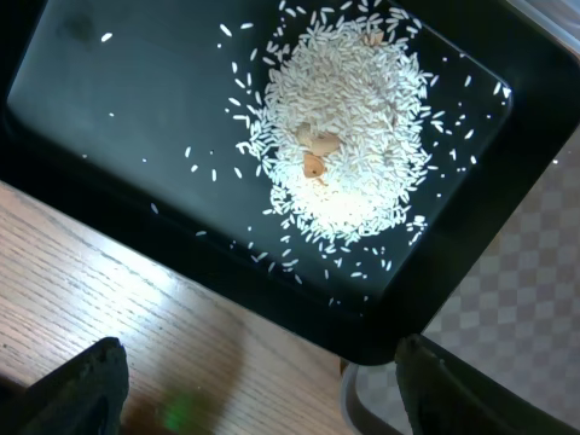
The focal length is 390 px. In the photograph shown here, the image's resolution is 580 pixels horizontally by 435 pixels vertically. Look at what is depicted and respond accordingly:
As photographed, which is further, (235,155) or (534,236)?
(534,236)

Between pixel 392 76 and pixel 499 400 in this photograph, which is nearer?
pixel 499 400

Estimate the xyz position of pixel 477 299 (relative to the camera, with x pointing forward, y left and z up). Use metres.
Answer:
(0.263, -0.121, -0.053)

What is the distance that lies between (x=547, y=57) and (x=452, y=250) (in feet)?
0.350

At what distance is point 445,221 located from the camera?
24.2 cm

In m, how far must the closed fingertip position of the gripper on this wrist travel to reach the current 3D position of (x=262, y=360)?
0.179

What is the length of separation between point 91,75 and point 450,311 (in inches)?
10.18

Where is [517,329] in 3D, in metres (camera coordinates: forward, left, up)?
(0.272, -0.151, -0.074)

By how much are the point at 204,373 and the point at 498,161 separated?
0.739ft

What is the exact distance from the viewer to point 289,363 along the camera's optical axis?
0.868ft

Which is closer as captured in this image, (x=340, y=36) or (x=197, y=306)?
(x=340, y=36)

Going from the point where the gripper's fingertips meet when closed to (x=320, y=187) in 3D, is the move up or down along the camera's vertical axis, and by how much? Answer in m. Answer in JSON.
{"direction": "up", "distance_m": 0.051}

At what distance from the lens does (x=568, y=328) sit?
0.903ft

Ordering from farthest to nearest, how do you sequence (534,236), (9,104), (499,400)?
1. (534,236)
2. (9,104)
3. (499,400)

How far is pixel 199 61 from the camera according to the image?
8.15 inches

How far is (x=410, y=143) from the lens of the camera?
9.01 inches

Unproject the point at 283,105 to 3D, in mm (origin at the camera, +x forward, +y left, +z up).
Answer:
(215, 4, 61)

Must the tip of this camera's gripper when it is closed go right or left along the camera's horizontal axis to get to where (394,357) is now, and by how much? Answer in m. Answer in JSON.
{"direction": "right", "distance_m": 0.066}

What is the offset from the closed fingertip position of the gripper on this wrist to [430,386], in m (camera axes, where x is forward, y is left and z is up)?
(-0.011, -0.038, -0.001)

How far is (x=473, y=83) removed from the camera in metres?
0.227

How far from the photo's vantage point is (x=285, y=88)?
213mm

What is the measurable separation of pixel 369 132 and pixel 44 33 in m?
0.181

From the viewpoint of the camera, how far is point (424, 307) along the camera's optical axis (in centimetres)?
22.5

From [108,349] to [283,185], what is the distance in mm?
154

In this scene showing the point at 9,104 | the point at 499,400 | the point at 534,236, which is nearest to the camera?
the point at 499,400

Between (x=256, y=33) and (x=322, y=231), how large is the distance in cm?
11.7

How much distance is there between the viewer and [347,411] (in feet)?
0.858
